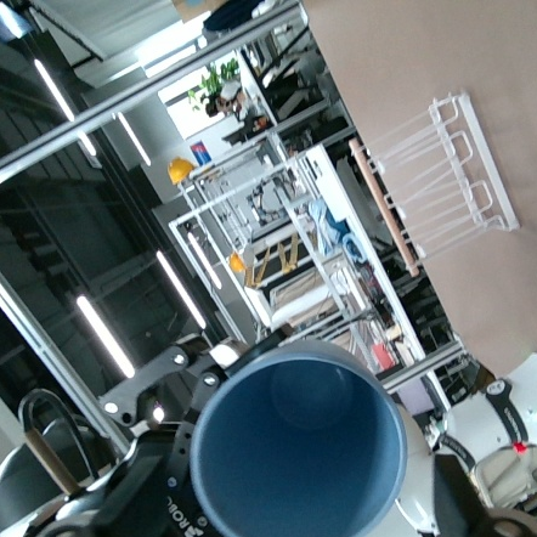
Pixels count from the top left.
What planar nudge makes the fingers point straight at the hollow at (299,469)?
0.3 centimetres left; 2.2 centimetres down

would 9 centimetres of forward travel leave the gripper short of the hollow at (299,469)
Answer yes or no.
No

